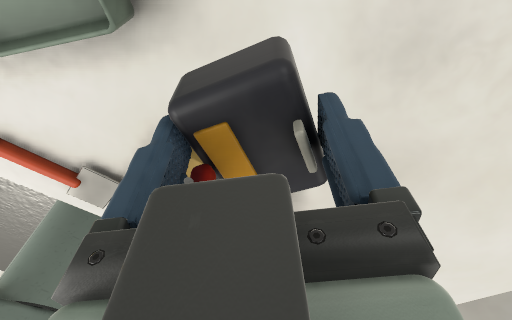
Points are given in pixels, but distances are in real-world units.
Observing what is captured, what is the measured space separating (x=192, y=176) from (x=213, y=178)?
0.012 m

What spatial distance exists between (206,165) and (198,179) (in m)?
0.011

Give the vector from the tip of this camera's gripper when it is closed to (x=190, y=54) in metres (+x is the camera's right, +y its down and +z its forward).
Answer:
(-0.061, -0.082, 0.099)

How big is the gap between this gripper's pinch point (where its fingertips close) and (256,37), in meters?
0.128

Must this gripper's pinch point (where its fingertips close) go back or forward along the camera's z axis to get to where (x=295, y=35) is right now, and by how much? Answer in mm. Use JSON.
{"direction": "forward", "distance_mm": 86}

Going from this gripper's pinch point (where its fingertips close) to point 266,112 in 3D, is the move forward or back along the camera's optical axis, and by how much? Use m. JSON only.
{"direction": "back", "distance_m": 0.027}

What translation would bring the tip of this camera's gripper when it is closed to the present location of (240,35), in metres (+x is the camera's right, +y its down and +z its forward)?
(-0.011, -0.095, 0.087)

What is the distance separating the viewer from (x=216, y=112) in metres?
0.130

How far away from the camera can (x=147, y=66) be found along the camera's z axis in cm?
26.5

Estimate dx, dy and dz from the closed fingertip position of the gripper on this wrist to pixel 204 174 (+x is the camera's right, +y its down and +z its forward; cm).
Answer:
(-2.5, 2.9, -1.2)

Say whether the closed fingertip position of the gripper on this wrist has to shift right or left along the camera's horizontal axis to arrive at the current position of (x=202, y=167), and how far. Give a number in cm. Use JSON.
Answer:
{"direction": "left", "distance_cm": 2.7}

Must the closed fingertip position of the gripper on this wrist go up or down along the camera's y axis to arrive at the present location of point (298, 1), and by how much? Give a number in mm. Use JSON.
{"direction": "up", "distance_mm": 115}

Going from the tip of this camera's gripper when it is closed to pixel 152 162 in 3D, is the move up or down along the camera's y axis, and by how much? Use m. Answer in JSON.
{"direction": "down", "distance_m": 0.023}

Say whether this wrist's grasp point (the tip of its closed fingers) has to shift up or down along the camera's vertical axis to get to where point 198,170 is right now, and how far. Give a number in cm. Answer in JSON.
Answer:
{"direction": "down", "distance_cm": 2.7}

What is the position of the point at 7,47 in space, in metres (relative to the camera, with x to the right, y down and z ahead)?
(-0.211, -0.095, 0.222)

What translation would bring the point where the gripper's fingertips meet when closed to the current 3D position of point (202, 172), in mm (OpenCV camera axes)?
(-26, 28, -10)

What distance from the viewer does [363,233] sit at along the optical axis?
0.066 m

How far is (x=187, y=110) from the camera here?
131 mm

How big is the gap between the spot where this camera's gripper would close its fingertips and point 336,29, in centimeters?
14.9
